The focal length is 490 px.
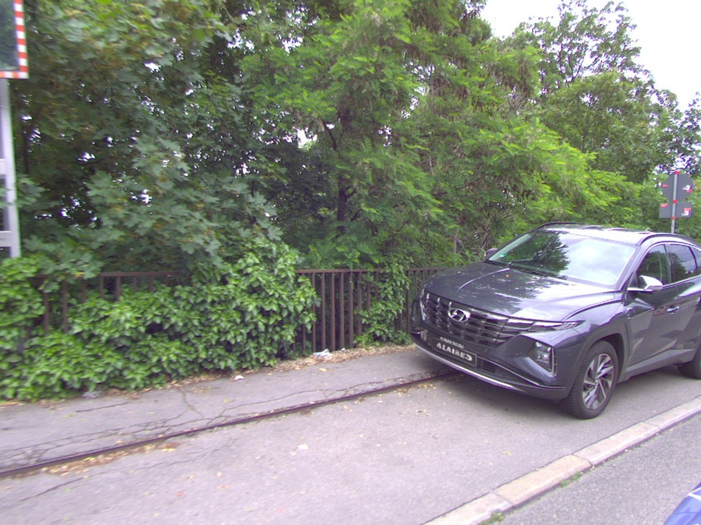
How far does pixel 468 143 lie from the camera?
258 inches

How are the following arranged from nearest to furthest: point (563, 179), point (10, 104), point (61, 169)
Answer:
point (10, 104) < point (61, 169) < point (563, 179)

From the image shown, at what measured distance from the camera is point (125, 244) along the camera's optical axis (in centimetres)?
447

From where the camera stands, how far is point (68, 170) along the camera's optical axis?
529cm

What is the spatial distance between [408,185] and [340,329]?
11.5 feet

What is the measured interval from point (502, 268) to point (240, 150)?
4.41m

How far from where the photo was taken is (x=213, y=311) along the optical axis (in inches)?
173

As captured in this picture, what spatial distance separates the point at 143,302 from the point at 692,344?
19.1ft

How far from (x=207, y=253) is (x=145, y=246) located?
597mm

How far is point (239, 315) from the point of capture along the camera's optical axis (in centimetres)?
443

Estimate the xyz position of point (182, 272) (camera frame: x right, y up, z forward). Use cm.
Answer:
(-157, -9, 444)

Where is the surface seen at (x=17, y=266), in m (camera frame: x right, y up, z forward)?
(-2.58, -0.04, 3.59)

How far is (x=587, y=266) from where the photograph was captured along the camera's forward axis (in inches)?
278

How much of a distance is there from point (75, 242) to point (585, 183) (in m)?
11.2

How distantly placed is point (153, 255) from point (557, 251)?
16.5ft

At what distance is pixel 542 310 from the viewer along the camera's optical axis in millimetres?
4264

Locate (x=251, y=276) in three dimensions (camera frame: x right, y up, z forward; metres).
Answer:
(-0.98, -0.13, 4.71)

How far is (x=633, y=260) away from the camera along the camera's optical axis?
4.99 m

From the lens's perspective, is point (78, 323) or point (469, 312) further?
point (469, 312)

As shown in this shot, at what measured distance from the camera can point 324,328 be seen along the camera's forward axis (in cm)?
764

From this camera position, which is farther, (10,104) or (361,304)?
(361,304)

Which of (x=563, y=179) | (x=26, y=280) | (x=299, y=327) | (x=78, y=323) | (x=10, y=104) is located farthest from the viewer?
(x=563, y=179)
